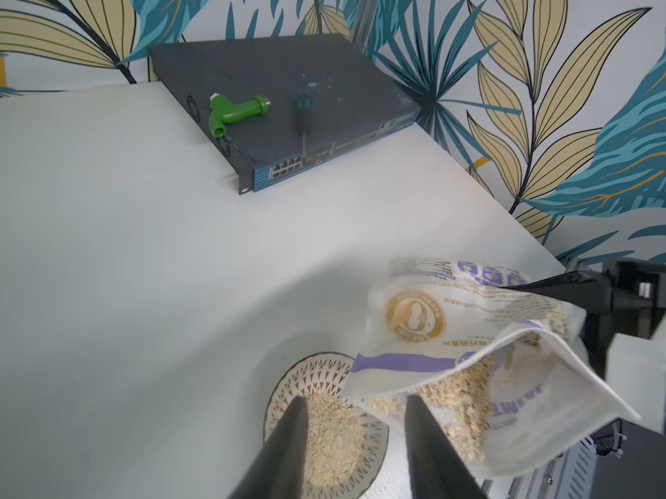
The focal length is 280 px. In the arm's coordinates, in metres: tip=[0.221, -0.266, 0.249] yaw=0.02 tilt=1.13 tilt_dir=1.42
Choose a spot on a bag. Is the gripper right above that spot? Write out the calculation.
Bag: pixel (465, 344)
Going straight down, the gripper lands at: (272, 445)
Error right in the picture ~ 0.081 m
Error up in the picture ~ 0.038 m
Picture right, in the arm's axes = (cos(yaw), sin(yaw)) = (cos(0.02), sin(0.02)) = (1.000, 0.020)
Picture up, in the arm's axes = (-sin(yaw), cos(yaw)) = (-0.020, 1.000)
Move = error right * picture right + error up * picture up = 0.081 * (1.000, 0.020) + 0.038 * (-0.020, 1.000) = (0.080, 0.040) m
New position = tip + move = (0.221, -0.266) + (0.080, 0.040) = (0.301, -0.226) m
Length of the move = sqrt(0.080**2 + 0.040**2) = 0.089 m
Lined up (within 0.02 m)? 0.089 >= 0.02, so no
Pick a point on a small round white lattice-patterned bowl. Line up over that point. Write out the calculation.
Small round white lattice-patterned bowl: pixel (321, 371)
Going straight down, the gripper lands at: (272, 445)
Error right in the picture ~ 0.035 m
Error up in the picture ~ 0.059 m
Picture right, in the arm's axes = (cos(yaw), sin(yaw)) = (cos(0.02), sin(0.02)) = (1.000, 0.020)
Picture up, in the arm's axes = (-sin(yaw), cos(yaw)) = (-0.020, 1.000)
Move = error right * picture right + error up * picture up = 0.035 * (1.000, 0.020) + 0.059 * (-0.020, 1.000) = (0.034, 0.060) m
New position = tip + move = (0.221, -0.266) + (0.034, 0.060) = (0.255, -0.206) m
Length of the move = sqrt(0.034**2 + 0.060**2) = 0.069 m
Lined up before moving (within 0.02 m)? 0.069 >= 0.02, so no
